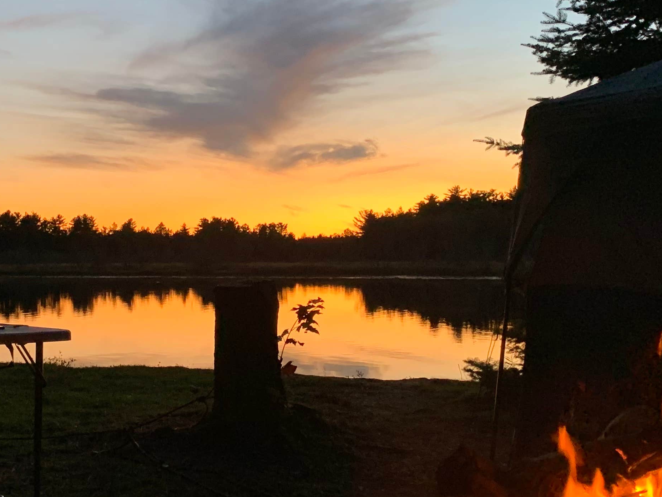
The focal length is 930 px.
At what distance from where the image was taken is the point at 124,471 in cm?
621

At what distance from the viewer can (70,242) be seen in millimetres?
58999

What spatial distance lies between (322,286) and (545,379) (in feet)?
151

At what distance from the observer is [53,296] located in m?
39.9

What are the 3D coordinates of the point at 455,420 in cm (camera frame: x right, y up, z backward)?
(114, -160, -894)

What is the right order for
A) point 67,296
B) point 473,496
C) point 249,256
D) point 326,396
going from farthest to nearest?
1. point 249,256
2. point 67,296
3. point 326,396
4. point 473,496

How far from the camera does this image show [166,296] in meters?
44.1

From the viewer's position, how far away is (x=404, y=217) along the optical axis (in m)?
63.0

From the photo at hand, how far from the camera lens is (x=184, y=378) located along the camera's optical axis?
11757 millimetres

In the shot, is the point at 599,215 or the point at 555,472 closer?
the point at 555,472

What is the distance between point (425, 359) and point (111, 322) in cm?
1266

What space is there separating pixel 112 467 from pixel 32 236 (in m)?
54.9

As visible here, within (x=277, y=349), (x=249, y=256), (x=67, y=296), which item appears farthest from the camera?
(x=249, y=256)

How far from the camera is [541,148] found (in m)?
5.27

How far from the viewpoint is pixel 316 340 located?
23426 millimetres

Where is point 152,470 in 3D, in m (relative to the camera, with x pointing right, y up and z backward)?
(-1.22, -1.50, -6.23)

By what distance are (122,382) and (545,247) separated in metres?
6.71

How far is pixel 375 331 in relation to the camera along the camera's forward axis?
26.2 metres

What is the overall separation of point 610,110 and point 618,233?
86cm

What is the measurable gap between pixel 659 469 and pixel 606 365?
2.81 metres

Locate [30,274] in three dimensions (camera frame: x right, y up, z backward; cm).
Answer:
(-1788, -158, -5387)

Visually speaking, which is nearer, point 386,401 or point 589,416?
point 589,416

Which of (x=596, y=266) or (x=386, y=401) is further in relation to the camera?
(x=386, y=401)
